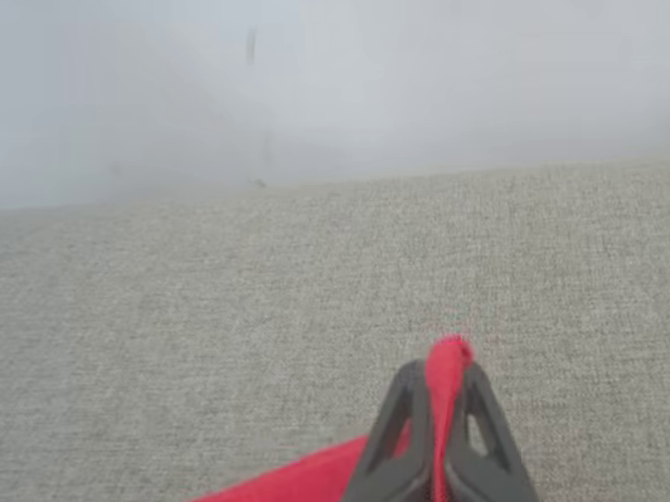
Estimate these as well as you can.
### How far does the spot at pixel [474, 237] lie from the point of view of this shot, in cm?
Approximately 19.5 cm.

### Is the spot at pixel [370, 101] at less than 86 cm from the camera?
yes

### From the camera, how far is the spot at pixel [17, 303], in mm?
About 227 mm.

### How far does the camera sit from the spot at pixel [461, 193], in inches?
8.7 in or so.

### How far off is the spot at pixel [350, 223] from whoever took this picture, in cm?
21.9 cm, roughly.

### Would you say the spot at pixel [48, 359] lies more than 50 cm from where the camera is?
no

